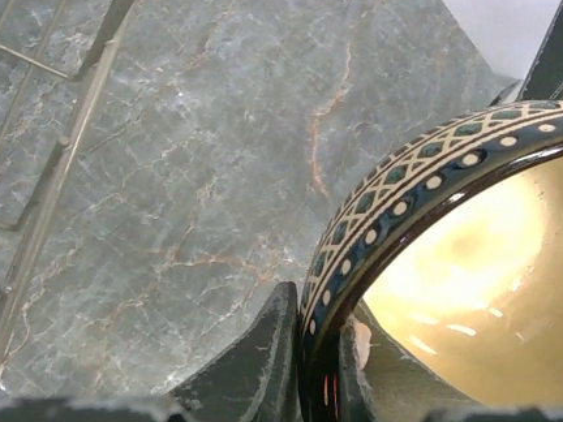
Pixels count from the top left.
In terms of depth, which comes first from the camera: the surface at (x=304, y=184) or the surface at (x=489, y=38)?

the surface at (x=304, y=184)

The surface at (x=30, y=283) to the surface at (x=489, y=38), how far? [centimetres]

around 60.6 centimeters

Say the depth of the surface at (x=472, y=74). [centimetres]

around 66.8 centimeters

